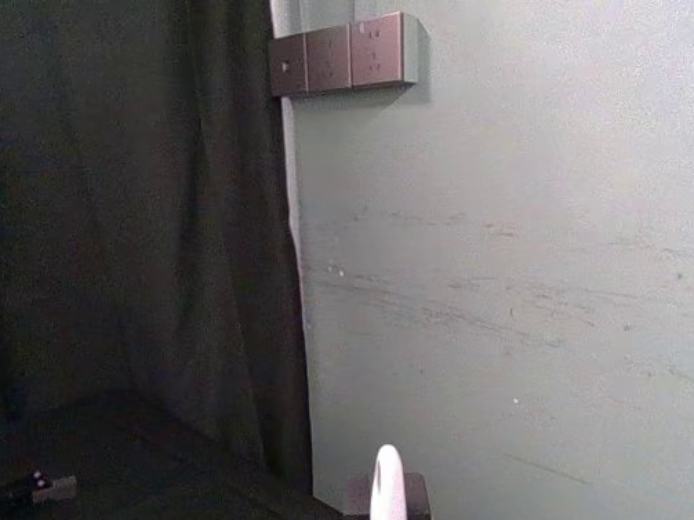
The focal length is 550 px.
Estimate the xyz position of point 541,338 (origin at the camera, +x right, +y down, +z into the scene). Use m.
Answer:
(0.260, 0.105, 0.720)

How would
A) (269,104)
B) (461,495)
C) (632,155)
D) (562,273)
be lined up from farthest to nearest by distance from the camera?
(269,104), (461,495), (562,273), (632,155)

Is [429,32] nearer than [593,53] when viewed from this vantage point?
No

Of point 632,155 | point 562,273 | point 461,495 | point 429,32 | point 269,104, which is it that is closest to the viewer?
point 632,155

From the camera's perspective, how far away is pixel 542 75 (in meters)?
0.658

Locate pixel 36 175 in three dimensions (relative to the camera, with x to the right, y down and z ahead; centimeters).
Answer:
(-44.8, -12.1, 78.6)

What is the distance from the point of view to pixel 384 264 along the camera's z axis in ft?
2.853

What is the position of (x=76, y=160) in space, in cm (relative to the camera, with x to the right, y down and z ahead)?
(-40.2, -14.8, 81.2)

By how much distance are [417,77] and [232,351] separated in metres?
0.565

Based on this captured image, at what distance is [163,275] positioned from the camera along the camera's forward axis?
0.912 m

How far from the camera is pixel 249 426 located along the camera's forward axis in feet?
3.357

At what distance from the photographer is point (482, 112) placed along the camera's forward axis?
718mm

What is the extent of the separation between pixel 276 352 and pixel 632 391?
1.909 feet

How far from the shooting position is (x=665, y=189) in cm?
59.6

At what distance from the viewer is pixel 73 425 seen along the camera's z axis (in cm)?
80.4

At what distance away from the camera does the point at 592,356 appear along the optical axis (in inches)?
26.71

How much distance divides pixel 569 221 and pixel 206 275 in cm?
59.0

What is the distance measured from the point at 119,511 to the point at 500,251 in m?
0.572

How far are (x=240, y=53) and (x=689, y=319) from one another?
0.740 m

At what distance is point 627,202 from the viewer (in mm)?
623

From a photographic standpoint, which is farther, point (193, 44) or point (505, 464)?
point (193, 44)

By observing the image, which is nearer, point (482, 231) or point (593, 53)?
point (593, 53)

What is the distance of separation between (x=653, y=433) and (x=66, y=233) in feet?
2.813
